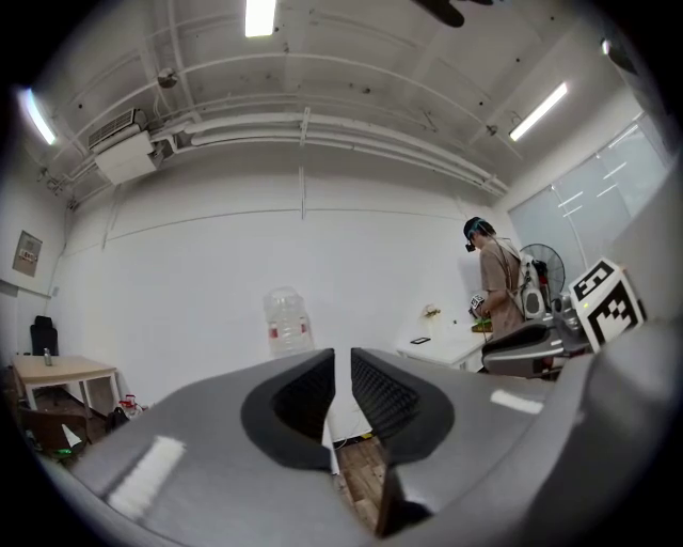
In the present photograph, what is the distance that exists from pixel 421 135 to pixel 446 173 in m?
0.66

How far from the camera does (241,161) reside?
1386 mm

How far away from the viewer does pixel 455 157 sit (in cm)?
149.9

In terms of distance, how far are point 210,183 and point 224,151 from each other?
55.1cm

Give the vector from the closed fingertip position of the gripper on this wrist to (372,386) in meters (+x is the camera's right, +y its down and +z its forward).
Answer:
(0.010, 0.016, -0.025)

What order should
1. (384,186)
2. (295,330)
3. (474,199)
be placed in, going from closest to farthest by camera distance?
1. (295,330)
2. (384,186)
3. (474,199)

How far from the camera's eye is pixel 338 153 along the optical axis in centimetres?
172.5

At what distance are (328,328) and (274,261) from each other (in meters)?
0.67

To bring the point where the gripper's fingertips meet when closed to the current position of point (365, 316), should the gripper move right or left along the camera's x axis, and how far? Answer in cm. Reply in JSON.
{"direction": "right", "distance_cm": 16.8}

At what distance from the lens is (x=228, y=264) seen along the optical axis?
1.11m

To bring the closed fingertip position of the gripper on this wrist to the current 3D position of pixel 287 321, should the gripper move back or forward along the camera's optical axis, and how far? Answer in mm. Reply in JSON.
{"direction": "forward", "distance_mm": 784}

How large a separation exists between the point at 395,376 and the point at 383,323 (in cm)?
131.7

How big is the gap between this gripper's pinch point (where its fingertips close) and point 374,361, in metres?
0.02

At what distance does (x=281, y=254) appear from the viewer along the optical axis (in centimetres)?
123.7

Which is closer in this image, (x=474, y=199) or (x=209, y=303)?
(x=209, y=303)

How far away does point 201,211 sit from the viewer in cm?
114.9

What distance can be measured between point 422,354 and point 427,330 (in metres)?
0.49

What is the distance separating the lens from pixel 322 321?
118.3 cm

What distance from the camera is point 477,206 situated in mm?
2293

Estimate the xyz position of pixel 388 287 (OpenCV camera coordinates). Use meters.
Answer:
(0.401, 0.140, 1.392)

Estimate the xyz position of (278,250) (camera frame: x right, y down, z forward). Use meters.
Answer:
(-0.533, -0.176, 1.241)

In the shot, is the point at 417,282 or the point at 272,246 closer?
the point at 272,246

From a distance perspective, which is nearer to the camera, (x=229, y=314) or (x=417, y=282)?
(x=229, y=314)

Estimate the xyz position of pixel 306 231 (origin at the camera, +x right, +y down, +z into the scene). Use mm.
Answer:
(-320, -354, 1346)

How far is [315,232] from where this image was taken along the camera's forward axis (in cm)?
136.2

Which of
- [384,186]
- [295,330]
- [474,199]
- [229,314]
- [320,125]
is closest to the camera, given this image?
[295,330]

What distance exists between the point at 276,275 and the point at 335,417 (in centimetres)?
120.7
